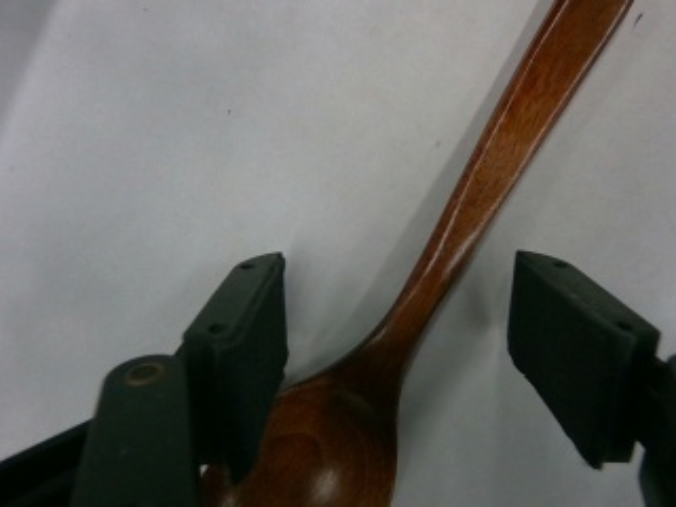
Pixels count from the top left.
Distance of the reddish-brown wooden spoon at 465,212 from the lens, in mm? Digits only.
105

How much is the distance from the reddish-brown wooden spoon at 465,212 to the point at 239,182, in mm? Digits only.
55

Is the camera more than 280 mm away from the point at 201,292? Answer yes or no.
no

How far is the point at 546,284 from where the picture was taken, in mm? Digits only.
79

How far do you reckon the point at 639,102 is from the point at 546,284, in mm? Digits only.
64

